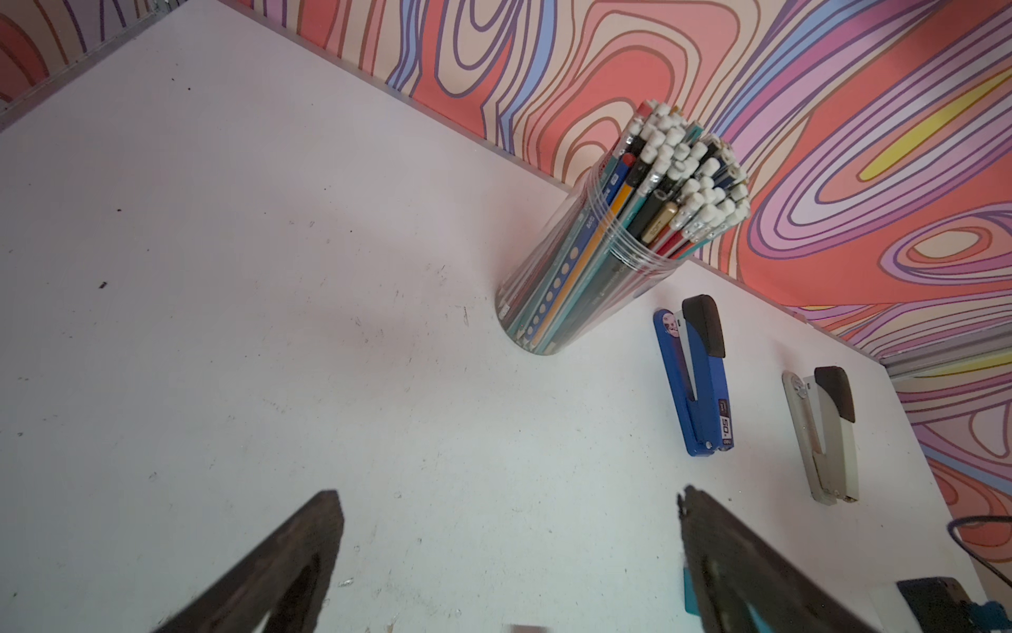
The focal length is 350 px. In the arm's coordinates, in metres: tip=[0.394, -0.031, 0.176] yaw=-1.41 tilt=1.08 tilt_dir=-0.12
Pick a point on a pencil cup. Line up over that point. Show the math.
Pencil cup: at (588, 269)
Spot straight below the gripper: (390, 529)
Offset right in the image ≈ 0.081 m
Offset up in the image ≈ 0.135 m
Image right, in the arm's axes = (cos(yaw), sin(yaw)) = (cos(-1.41), sin(-1.41)) = (0.160, -0.987)
Image up, in the arm's axes = (-sin(yaw), cos(yaw)) = (0.987, 0.160)
Move = offset right × image right + offset up × image up = 0.081 × (0.160, -0.987) + 0.135 × (0.987, 0.160) = (0.146, -0.058) m
New position = tip + move = (0.394, -0.031) + (0.146, -0.058) = (0.540, -0.089) m
Length of the move = √(0.146² + (-0.058)²) = 0.157 m
Lined up before moving (within 0.02 m)? 0.157 ≥ 0.02, so no
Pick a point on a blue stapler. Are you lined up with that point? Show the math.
Blue stapler: at (690, 335)
Spot straight below the gripper: (390, 529)
Offset right in the image ≈ 0.270 m
Offset up in the image ≈ 0.165 m
Image right, in the arm's axes = (cos(yaw), sin(yaw)) = (cos(-1.41), sin(-1.41)) = (0.160, -0.987)
Image up, in the arm's axes = (-sin(yaw), cos(yaw)) = (0.987, 0.160)
Move = offset right × image right + offset up × image up = 0.270 × (0.160, -0.987) + 0.165 × (0.987, 0.160) = (0.206, -0.240) m
New position = tip + move = (0.394, -0.031) + (0.206, -0.240) = (0.600, -0.271) m
Length of the move = √(0.206² + (-0.240)²) = 0.316 m
Lined up (within 0.02 m)? 0.316 ≥ 0.02, so no
